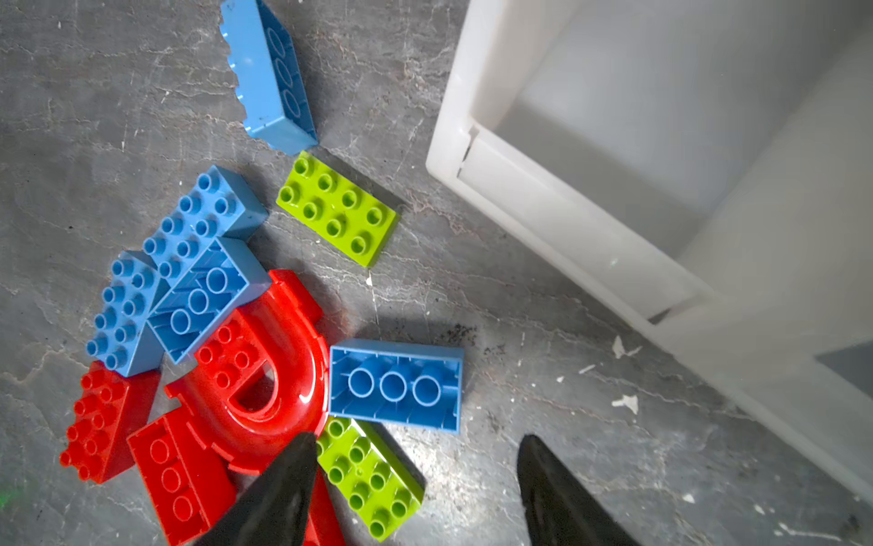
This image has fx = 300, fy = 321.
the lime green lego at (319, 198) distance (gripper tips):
12.3 cm.
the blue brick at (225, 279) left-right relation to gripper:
Left.
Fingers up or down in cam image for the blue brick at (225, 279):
Up.
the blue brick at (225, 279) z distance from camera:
16.1 cm.
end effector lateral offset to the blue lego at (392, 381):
1.1 cm left.
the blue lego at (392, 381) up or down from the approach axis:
Down.
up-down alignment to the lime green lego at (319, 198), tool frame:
4.8 cm up.
